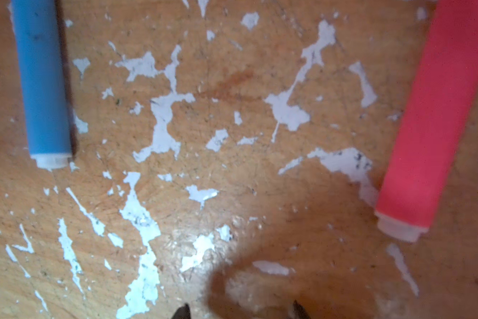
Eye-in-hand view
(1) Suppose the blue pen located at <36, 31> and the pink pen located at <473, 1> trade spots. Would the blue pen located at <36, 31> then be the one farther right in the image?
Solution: yes
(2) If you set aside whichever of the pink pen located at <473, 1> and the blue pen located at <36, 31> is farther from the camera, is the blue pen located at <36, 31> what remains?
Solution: no
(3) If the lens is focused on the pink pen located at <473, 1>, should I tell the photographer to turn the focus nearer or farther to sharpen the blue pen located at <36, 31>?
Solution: farther
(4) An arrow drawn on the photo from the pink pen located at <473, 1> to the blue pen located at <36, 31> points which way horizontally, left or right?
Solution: left
